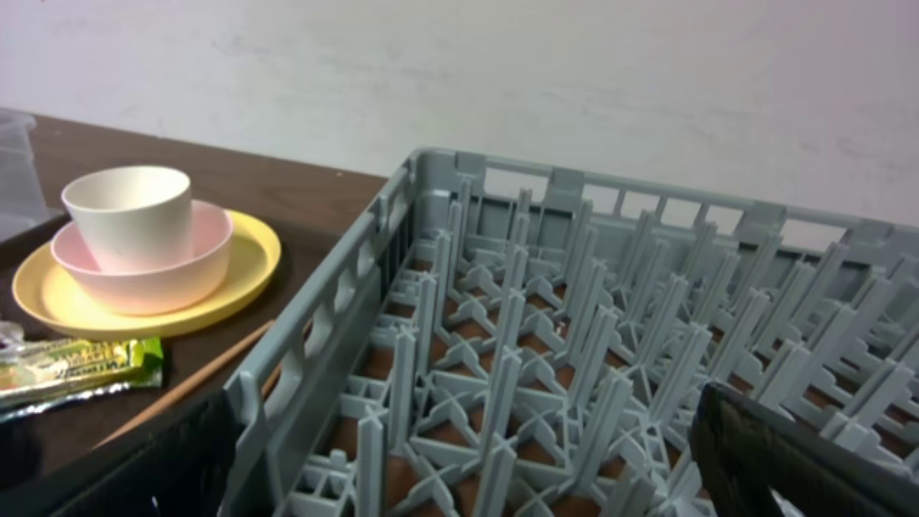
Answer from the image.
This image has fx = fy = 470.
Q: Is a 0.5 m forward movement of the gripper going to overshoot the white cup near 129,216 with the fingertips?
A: Yes
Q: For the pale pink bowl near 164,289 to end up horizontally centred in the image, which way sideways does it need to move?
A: right
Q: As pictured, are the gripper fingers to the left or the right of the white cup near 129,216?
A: right
